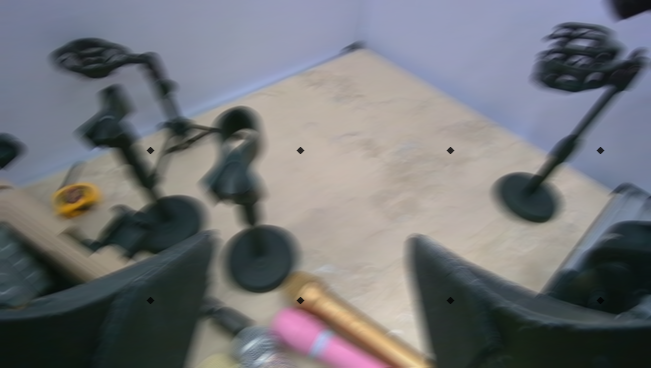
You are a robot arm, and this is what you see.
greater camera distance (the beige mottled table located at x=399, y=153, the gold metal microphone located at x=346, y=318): The beige mottled table
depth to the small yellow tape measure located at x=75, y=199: 540 mm
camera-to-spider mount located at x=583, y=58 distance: 412 mm
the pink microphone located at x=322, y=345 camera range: 398 mm
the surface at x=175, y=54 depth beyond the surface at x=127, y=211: 272 mm
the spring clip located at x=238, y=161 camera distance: 322 mm
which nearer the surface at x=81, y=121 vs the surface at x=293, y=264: The surface at x=293, y=264
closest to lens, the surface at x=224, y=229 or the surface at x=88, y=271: The surface at x=88, y=271
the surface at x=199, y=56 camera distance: 680 mm
